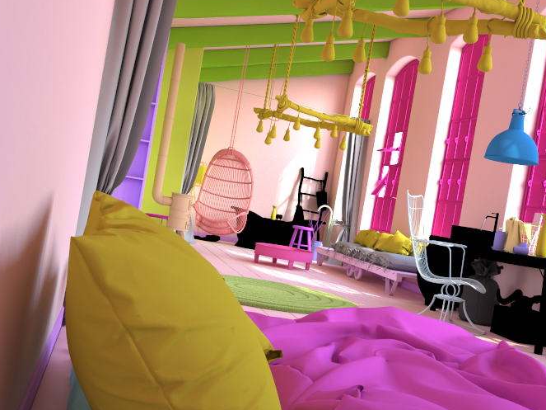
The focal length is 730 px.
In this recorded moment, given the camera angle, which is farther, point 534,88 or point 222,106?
point 222,106

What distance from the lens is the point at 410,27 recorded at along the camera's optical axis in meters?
5.52

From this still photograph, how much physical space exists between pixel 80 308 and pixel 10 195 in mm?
248

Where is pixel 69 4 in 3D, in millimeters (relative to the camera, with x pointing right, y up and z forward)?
(-513, 506, 1883)

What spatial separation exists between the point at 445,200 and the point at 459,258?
2.06 metres

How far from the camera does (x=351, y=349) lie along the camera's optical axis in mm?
2680

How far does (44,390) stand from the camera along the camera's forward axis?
115 inches

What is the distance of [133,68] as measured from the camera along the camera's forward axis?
15.0 ft

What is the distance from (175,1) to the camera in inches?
183

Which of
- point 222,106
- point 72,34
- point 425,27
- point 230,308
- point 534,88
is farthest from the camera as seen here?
point 222,106

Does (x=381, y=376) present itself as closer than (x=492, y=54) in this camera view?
Yes

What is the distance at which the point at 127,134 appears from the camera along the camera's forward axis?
4549 millimetres

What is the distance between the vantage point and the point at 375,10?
8.90m

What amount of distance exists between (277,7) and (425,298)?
3.83 m

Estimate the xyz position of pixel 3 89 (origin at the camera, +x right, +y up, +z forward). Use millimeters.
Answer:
(-404, 173, 1120)

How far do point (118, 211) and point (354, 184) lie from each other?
38.1 ft

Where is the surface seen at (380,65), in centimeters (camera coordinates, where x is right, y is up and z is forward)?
(199, 256, 1342)

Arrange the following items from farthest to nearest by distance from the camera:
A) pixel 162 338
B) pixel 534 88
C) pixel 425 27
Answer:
pixel 534 88 → pixel 425 27 → pixel 162 338

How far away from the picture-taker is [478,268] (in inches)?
302

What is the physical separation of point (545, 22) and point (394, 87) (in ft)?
26.9

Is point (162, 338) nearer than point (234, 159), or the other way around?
point (162, 338)

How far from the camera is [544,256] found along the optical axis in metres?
6.39

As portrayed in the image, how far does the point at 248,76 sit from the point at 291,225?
3.20 metres
